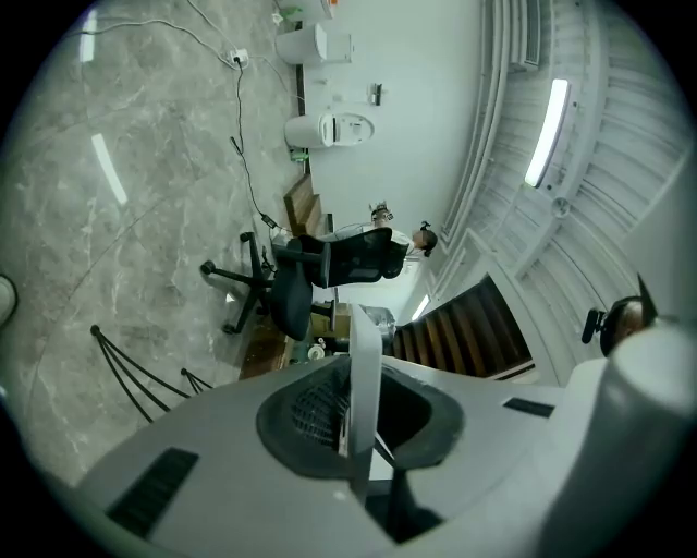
Question: What's the distance to the spot at x=448, y=187 from the camera position? [metres] Round it. Digits only.
Answer: 2.5

Question: What's the distance to the spot at x=415, y=295 from the camera position? [metres] Round it. Digits only.
Answer: 4.9

Question: What's the distance to the spot at x=350, y=154 from the camera position? [metres] Round it. Digits only.
Answer: 2.2

Question: What's the distance to the spot at x=460, y=143 from the camera position? [metres] Round it. Digits only.
Answer: 1.9

